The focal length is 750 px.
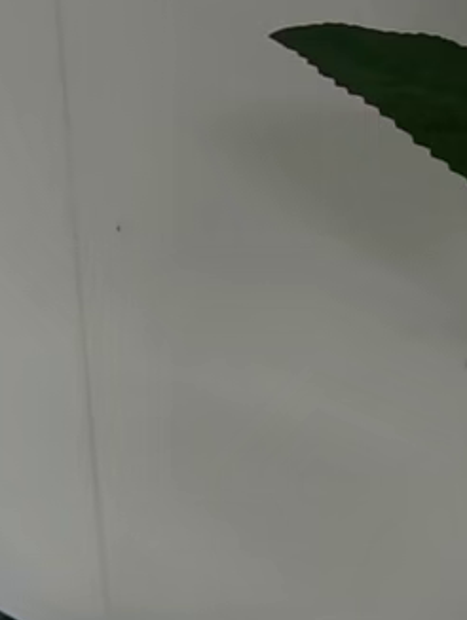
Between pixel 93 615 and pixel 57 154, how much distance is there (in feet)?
0.730

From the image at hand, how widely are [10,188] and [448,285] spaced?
0.534ft

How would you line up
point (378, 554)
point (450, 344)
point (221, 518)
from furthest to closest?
point (221, 518), point (378, 554), point (450, 344)

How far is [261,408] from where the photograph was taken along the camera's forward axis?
0.253 meters

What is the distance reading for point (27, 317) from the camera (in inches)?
11.78

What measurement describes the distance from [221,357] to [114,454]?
0.078m

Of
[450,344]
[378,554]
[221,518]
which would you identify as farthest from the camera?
[221,518]

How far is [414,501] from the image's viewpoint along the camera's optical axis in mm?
234

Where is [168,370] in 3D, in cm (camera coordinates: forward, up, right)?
(27.0, -2.2, -2.3)

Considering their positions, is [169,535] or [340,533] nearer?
[340,533]

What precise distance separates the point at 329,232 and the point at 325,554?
12.0 centimetres

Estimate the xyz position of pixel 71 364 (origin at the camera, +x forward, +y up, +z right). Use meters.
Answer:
(0.297, -0.022, -0.063)

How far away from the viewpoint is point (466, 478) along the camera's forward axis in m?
0.220

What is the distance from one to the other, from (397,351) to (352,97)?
7.3 centimetres

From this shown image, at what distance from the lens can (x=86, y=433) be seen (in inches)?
12.11

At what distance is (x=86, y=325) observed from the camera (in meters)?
0.284

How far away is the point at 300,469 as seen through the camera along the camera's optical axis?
25.3cm

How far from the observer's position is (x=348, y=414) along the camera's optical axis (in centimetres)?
23.5

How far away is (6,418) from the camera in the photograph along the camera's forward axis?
33.2 cm

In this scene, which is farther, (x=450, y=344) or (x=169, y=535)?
(x=169, y=535)

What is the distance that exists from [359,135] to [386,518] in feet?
0.408

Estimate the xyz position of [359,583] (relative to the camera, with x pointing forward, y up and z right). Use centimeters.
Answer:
(25.9, -9.8, 4.5)
